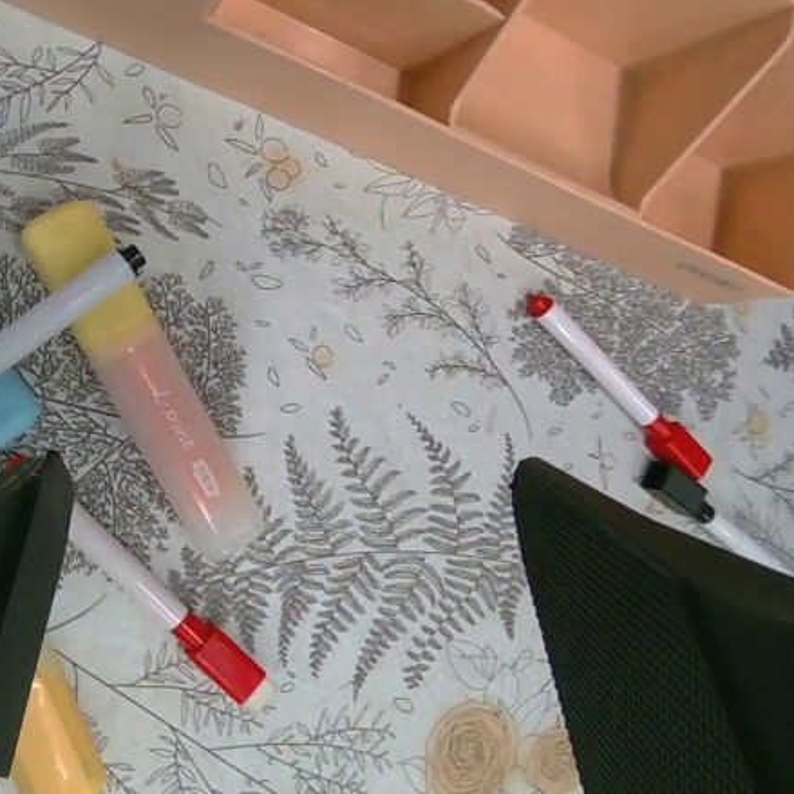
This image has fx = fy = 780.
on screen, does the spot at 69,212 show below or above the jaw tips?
In the shot, the spot at 69,212 is above the jaw tips.
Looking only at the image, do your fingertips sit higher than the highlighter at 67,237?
No.
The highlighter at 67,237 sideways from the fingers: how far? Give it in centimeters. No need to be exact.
It comes to 6 cm to the left.
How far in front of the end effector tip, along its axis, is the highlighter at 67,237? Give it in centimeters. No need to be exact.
Approx. 9 cm.
